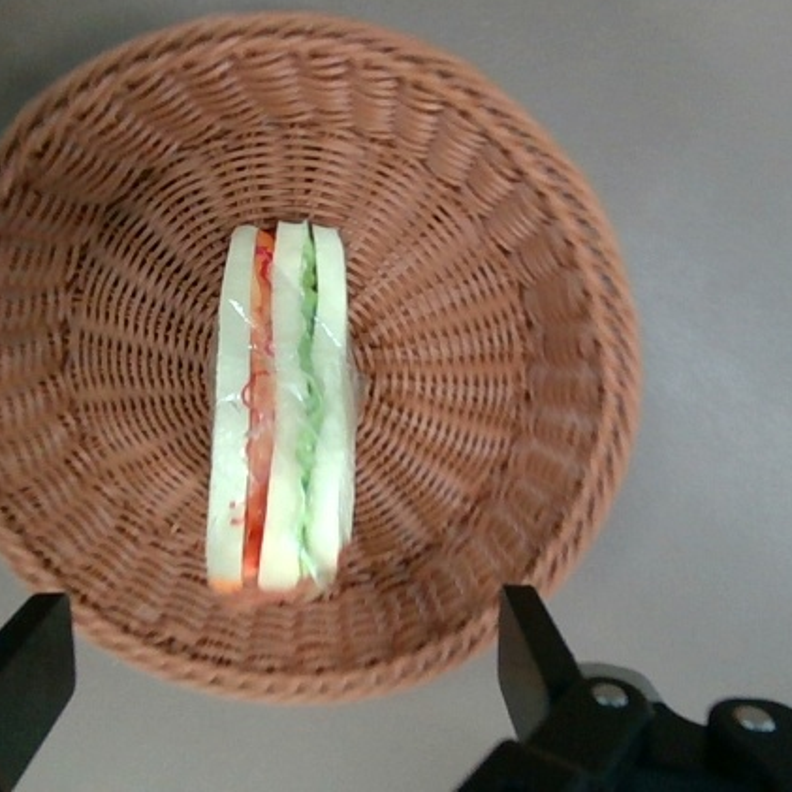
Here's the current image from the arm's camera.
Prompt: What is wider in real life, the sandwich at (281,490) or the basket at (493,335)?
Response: the basket

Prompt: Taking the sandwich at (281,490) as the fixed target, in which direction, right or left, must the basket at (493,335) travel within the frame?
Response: left

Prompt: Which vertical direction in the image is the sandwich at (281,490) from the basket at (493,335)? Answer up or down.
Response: down

